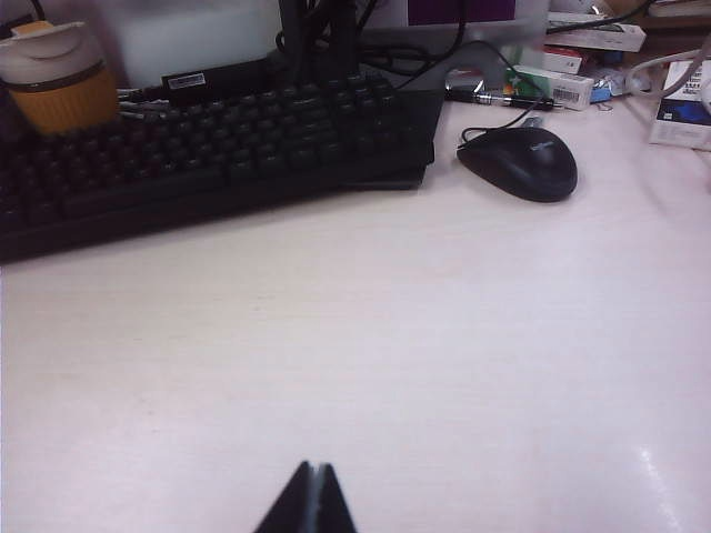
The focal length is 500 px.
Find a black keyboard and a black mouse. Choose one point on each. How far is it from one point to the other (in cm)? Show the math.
Black keyboard: pixel (173, 167), depth ≈ 39.3 cm
Black mouse: pixel (527, 161), depth ≈ 37.8 cm
Offset across the image ≈ 27.0 cm
Depth offset = 39.3 - 37.8 = 1.5 cm
Distance = √(offset across the image² + depth offset²) = √(27.0² + 1.5²) = 27.0 cm
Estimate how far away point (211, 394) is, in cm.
26.6
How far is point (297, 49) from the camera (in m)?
0.49
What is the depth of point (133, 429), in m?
0.25
